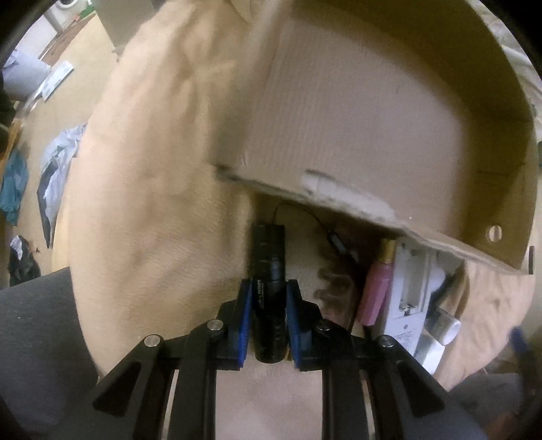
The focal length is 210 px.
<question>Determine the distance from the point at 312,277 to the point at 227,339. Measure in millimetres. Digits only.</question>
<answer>71</answer>
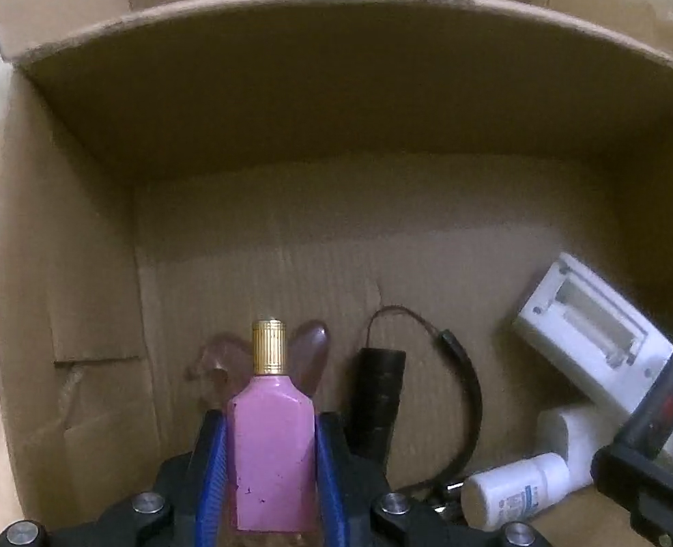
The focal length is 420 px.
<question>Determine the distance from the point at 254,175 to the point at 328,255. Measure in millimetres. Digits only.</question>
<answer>50</answer>
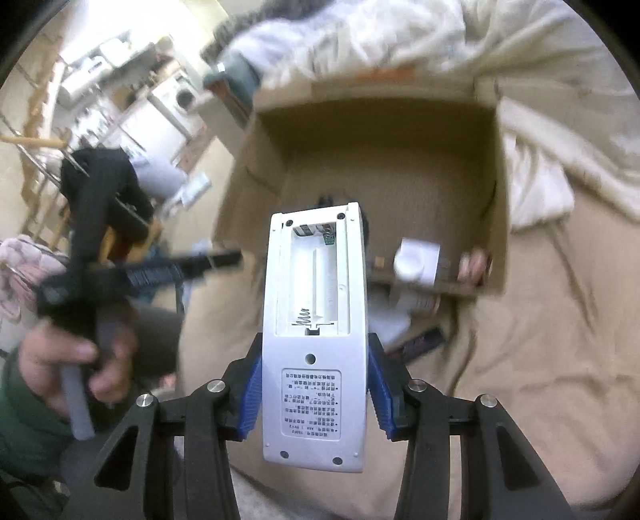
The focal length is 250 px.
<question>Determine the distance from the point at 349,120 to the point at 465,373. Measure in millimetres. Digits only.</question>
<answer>303</answer>
